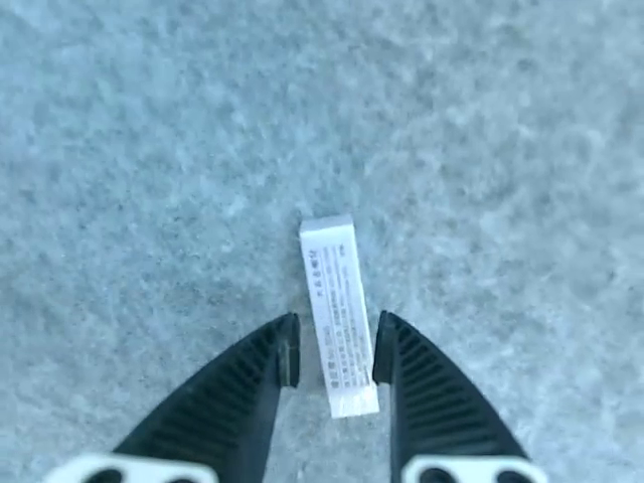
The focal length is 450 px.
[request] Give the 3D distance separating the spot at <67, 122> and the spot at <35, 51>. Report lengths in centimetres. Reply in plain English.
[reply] Close to 2.1 cm.
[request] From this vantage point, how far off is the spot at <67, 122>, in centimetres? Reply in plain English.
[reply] Roughly 13.8 cm from the viewpoint.
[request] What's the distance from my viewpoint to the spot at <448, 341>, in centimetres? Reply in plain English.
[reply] About 15.1 cm.
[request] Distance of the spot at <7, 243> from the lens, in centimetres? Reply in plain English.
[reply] I'd estimate 14.9 cm.
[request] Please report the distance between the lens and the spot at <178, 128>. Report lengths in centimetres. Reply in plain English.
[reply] Looks like 13.7 cm.
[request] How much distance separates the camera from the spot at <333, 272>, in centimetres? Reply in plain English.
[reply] Around 13.7 cm.
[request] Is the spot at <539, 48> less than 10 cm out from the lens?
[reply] No
